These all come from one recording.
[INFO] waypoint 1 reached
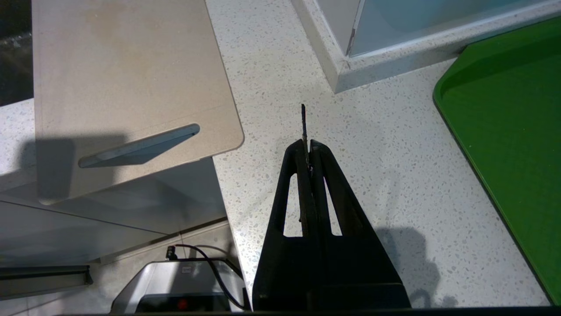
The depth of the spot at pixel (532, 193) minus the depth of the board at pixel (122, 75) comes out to -5.6 cm.
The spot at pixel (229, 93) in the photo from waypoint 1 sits 34.4 cm from the camera.
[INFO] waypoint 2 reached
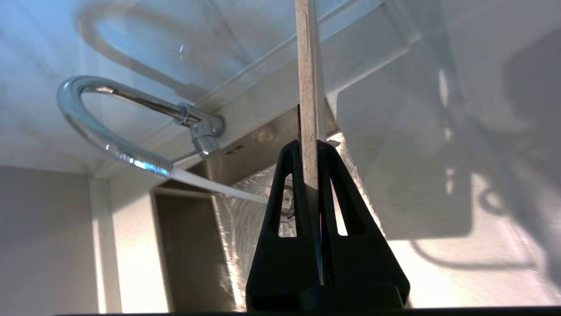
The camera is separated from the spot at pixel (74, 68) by 43.9 cm.
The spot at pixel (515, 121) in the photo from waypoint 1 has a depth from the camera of 33.0 cm.
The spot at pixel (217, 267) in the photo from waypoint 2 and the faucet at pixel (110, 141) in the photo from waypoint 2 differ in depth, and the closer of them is the faucet at pixel (110, 141) in the photo from waypoint 2.
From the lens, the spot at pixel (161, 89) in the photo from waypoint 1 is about 34.3 cm away.
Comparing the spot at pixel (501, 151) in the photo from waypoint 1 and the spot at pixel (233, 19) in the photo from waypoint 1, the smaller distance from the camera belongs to the spot at pixel (501, 151) in the photo from waypoint 1.
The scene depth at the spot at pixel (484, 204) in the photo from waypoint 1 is 29.5 cm.
